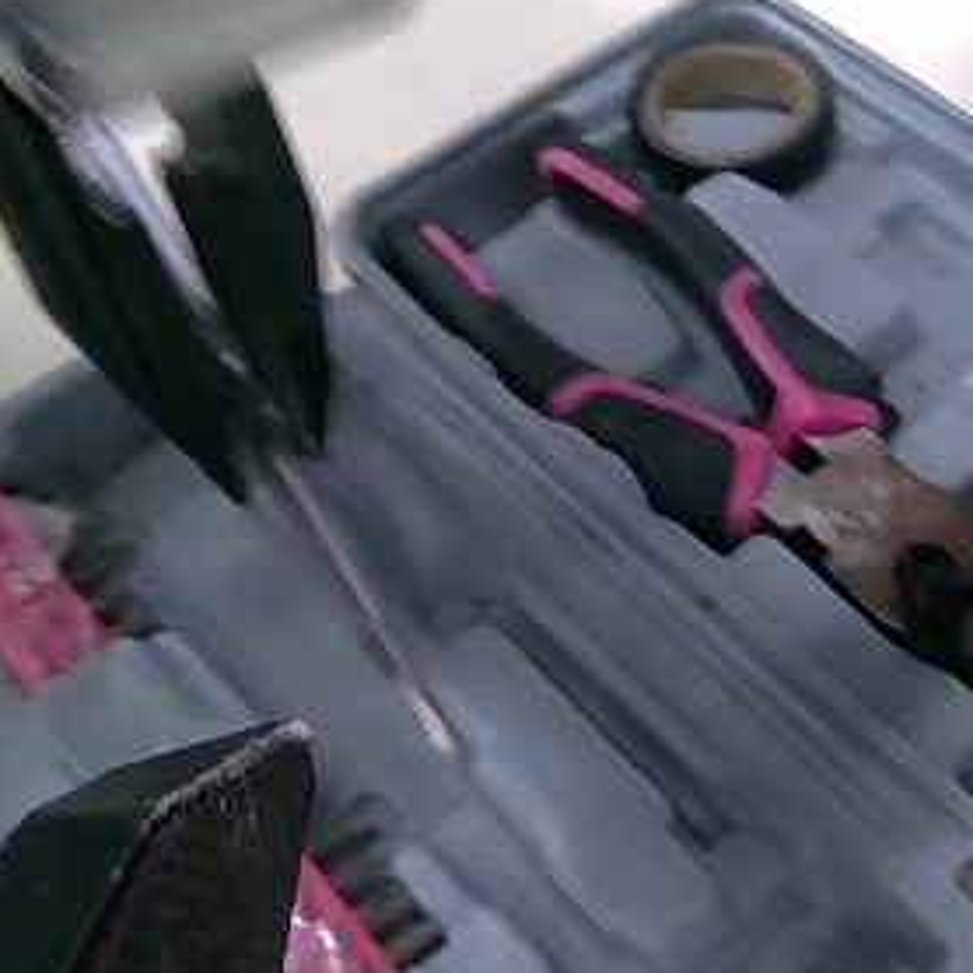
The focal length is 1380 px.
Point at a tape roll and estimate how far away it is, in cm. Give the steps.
Position in the image: (722, 71)
Edges: (631, 113), (834, 113)
Size in pixels = 834 − 631 = 203 px
Physical size ≈ 4.4 cm
Depth = focal length × physical size / size in pixels = 1380 × 4.4 / 203 = 29.9 cm
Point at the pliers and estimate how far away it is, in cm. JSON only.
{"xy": [810, 474], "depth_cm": 25.1}
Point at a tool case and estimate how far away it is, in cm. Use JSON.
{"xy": [715, 967], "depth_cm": 20.6}
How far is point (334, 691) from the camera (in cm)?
23.3
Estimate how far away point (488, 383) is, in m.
0.26
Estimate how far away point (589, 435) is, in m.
0.25
